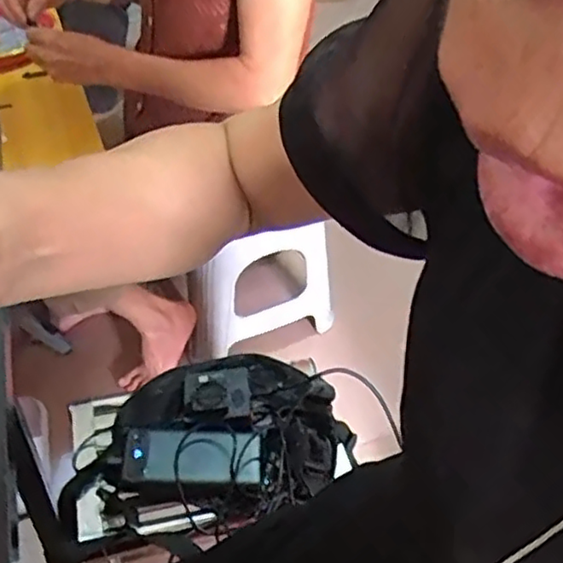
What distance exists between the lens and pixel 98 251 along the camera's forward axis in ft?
1.017

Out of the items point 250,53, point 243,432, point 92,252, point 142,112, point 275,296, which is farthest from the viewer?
point 275,296

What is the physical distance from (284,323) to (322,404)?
495 mm

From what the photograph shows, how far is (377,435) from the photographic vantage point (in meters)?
1.124

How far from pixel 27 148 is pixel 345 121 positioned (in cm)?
87.8

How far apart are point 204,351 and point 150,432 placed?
1.465ft

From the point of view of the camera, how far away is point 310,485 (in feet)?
2.375

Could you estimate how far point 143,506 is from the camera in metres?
0.718

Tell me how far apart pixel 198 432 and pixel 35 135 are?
58.6 cm

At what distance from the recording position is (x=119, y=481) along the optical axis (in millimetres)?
727

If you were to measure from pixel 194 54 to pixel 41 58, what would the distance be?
0.192m

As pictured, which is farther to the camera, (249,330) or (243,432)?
(249,330)

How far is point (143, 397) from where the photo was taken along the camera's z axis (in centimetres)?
80.7

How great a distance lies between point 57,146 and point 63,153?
0.019 meters

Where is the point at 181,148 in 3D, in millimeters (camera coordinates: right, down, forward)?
(-54, -71, 367)

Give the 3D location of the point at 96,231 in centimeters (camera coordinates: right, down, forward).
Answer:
(-8.3, -2.2, 30.3)

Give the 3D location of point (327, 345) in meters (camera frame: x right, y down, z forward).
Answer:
(0.087, 0.123, 1.290)

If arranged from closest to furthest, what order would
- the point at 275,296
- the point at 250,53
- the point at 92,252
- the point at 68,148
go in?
the point at 92,252 < the point at 250,53 < the point at 68,148 < the point at 275,296

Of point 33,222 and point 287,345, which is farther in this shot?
point 287,345

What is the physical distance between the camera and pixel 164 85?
88.5cm

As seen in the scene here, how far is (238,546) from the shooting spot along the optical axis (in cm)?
49.5

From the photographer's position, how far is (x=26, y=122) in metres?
1.041

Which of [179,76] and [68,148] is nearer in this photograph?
[179,76]
